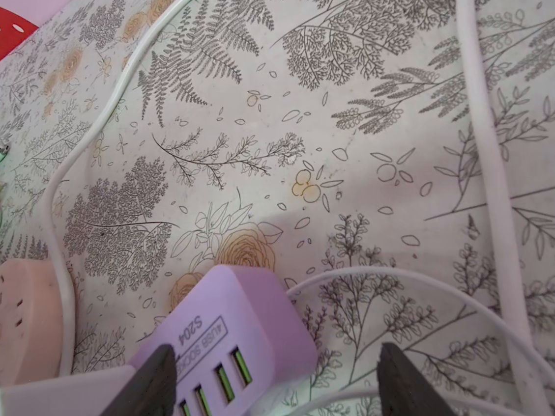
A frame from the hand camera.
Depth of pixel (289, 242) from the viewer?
About 6.5 inches
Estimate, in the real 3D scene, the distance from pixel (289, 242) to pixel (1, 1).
About 22.7 inches
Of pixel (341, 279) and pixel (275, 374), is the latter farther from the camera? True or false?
False
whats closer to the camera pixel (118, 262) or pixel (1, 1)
Pixel (118, 262)
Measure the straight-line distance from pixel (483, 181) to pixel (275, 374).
About 4.0 inches
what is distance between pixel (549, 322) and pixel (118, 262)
About 9.1 inches
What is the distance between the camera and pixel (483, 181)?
About 4.9 inches
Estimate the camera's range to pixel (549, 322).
About 4.3 inches
